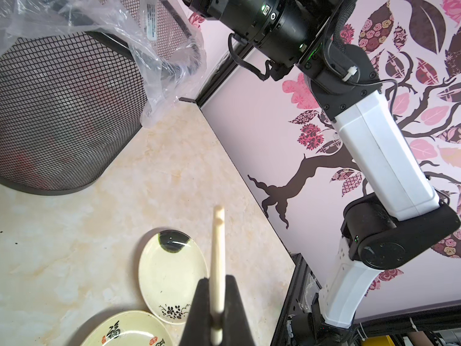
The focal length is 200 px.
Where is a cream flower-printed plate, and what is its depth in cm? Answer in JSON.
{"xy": [172, 264], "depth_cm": 39.5}
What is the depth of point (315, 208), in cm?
78.0
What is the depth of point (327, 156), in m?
0.73
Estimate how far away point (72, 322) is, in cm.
25.8
